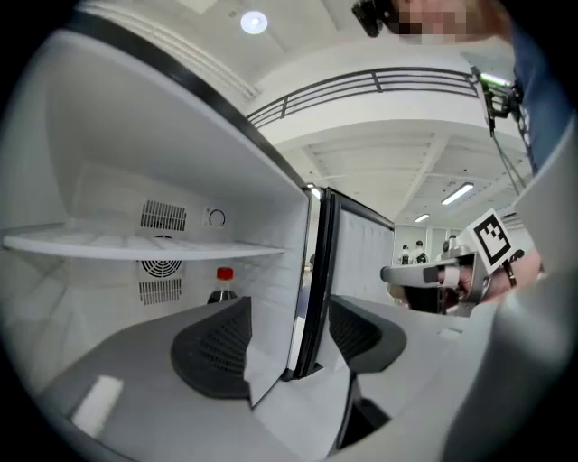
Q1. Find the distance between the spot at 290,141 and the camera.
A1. 1.597 m

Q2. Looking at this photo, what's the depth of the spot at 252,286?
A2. 0.309 m

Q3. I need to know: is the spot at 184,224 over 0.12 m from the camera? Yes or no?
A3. yes

